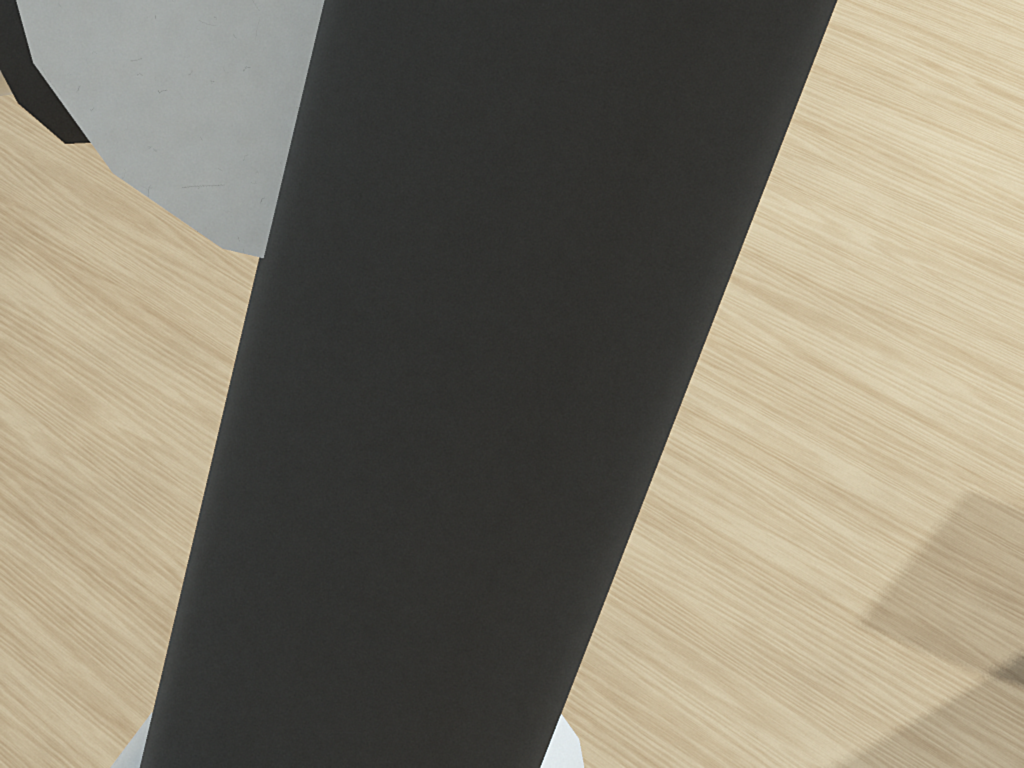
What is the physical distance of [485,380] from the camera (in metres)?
0.35

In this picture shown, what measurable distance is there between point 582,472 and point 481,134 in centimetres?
6.8

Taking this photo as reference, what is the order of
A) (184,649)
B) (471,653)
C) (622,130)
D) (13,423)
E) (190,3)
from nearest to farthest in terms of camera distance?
(622,130), (190,3), (471,653), (184,649), (13,423)

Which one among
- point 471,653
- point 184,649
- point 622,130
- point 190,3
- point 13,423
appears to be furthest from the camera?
point 13,423

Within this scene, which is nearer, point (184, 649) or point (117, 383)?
point (184, 649)

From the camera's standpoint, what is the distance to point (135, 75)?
1.230ft

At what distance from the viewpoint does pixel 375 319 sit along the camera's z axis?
355 mm

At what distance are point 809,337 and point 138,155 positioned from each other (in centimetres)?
64.5

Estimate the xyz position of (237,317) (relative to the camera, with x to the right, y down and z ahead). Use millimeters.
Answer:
(-120, -29, 990)

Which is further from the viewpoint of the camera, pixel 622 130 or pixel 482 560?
pixel 482 560

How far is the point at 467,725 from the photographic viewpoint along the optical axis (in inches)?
15.94

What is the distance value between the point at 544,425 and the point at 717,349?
0.63 meters

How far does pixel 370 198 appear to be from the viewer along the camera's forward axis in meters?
0.35

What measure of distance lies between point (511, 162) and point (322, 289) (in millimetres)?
46

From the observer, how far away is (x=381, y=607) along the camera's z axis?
1.261 feet

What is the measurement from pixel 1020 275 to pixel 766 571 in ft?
0.90

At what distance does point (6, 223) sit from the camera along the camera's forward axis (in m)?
1.05

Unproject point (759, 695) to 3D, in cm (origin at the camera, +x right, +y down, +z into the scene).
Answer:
(8.6, 10.9, 79.2)

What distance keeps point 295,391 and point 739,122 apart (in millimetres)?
89

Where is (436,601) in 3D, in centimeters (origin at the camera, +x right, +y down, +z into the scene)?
(-1.3, 3.7, 38.3)

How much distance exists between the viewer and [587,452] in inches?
14.56

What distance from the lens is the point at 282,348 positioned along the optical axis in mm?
374

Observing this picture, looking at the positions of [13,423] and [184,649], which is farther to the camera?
[13,423]
